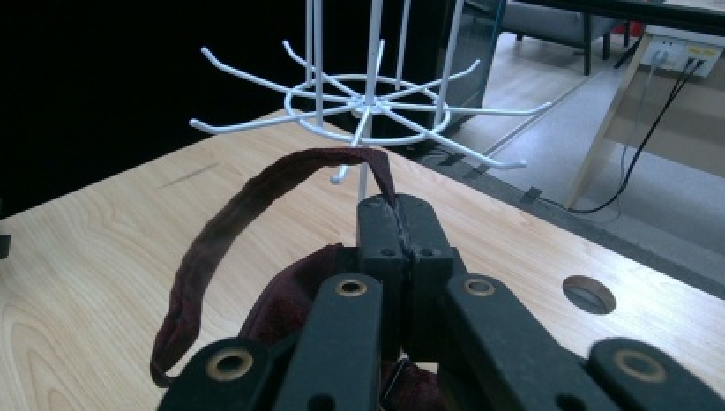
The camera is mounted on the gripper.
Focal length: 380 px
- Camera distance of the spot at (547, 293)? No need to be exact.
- 0.4 meters
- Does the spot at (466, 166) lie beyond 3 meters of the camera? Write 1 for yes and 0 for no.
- 0
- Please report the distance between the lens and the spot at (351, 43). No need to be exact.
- 1.3 meters
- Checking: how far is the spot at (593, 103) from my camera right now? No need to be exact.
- 2.5 meters
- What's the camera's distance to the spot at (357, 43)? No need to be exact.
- 1.3 meters
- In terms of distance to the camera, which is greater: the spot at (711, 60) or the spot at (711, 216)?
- the spot at (711, 216)
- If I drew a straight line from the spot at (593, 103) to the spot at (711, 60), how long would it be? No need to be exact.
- 1.5 meters
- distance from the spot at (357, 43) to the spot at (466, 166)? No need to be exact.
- 0.8 meters
